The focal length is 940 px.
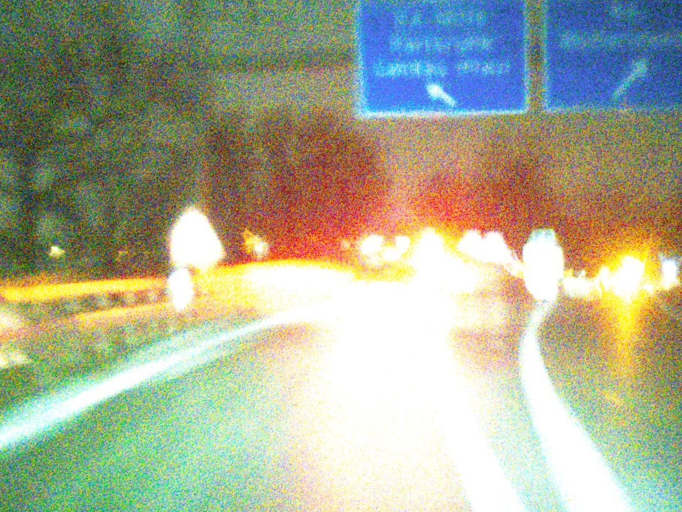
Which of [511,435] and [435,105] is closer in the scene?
[511,435]

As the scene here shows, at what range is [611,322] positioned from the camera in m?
24.9

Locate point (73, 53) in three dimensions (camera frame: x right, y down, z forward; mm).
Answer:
(-6265, -4505, 22173)

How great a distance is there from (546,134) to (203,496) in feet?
65.6

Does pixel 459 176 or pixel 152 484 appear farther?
pixel 459 176

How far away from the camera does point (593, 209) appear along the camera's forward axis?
982 inches

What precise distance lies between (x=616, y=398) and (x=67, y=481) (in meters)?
6.87

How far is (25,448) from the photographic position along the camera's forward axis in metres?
7.70

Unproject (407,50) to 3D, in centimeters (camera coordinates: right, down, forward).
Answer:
(175, -514, 2470)

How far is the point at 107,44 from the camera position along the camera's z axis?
70.4 ft

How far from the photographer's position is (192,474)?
22.5 feet

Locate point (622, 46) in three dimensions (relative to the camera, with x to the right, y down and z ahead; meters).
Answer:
(7.38, -5.22, 24.46)

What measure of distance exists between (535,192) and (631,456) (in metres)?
17.7

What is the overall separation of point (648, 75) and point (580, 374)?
1355 cm

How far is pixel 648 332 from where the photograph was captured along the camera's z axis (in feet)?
80.3

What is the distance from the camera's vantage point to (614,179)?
81.1ft

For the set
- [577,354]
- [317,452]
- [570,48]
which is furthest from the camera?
[570,48]

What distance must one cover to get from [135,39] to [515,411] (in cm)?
1464

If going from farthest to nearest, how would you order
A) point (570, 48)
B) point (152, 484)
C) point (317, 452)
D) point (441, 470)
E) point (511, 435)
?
point (570, 48) > point (511, 435) > point (317, 452) > point (441, 470) > point (152, 484)

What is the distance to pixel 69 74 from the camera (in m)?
21.7

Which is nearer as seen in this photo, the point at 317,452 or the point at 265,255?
the point at 317,452

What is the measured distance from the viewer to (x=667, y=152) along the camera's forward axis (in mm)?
24583

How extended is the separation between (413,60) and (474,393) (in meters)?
15.0
